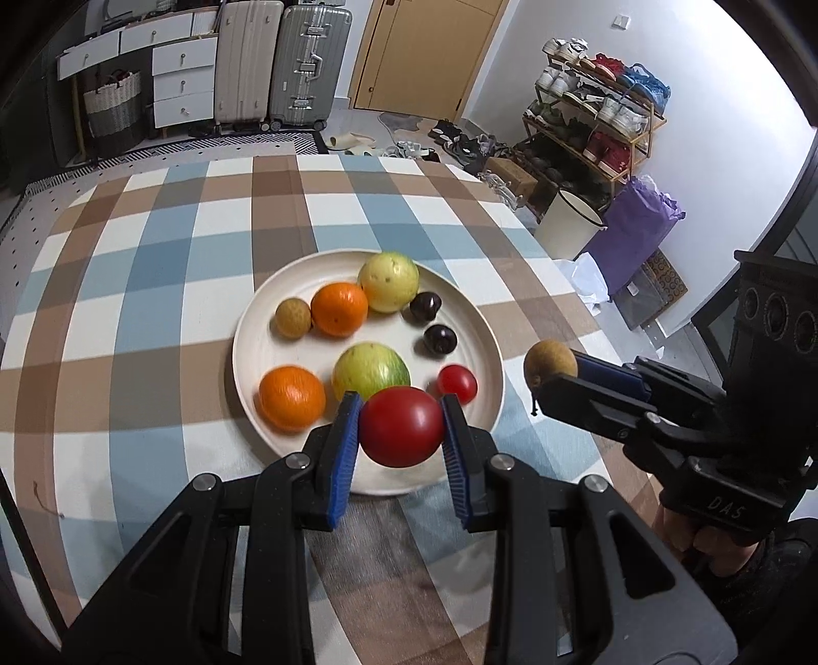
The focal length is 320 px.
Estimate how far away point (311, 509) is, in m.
0.066
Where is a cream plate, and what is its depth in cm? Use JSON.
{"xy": [266, 353], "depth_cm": 21.0}
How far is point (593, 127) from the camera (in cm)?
113.2
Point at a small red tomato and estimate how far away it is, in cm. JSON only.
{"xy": [456, 382], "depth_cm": 21.4}
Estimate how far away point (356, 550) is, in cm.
15.3
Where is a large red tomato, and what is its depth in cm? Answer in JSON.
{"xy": [402, 434], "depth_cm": 10.6}
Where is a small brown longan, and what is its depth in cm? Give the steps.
Pixel: (293, 317)
Edges: (292, 297), (292, 340)
Span in pixels = 340 − 297 = 43 px
Actual span ≈ 3.1 cm
Depth = focal length × actual span ÷ span in pixels = 320 × 3.1 ÷ 43 = 23.1 cm
